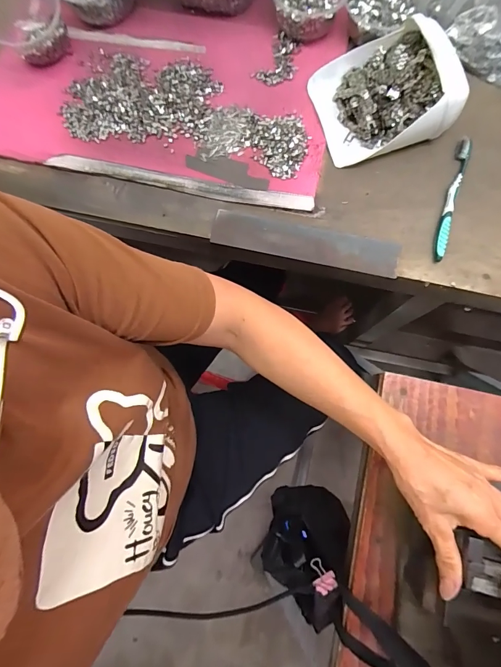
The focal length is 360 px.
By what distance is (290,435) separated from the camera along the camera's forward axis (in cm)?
58.1

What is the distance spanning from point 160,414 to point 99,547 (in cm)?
10.8

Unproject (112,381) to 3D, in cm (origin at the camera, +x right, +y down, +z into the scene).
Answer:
(-10.9, 3.7, 30.3)

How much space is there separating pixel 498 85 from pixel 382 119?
0.195m

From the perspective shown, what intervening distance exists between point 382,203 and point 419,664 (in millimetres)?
518

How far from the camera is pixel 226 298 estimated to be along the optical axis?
0.364 metres

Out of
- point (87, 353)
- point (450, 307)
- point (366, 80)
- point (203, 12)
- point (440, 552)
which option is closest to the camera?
point (87, 353)

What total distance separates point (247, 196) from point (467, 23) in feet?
1.276

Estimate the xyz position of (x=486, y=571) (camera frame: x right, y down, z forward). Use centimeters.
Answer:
(20.3, 20.1, 30.7)

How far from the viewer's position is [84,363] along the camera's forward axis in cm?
27.3

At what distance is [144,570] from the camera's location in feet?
1.041

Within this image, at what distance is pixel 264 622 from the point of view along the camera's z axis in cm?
101.4

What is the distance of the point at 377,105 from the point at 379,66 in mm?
54

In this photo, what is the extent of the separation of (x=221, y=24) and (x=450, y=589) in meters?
0.752

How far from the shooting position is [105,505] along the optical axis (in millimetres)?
299

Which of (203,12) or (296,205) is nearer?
(296,205)

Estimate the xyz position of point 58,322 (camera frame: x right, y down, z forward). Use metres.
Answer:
(-0.122, -0.009, 0.242)

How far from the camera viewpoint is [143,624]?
1.071 m

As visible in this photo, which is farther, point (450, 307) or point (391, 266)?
point (450, 307)

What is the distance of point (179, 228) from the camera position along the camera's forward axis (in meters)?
0.484

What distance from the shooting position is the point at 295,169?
1.520 ft

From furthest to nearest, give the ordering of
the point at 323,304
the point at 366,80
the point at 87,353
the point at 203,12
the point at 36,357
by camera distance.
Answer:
the point at 323,304, the point at 203,12, the point at 366,80, the point at 87,353, the point at 36,357

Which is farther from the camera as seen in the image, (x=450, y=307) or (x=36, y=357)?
(x=450, y=307)
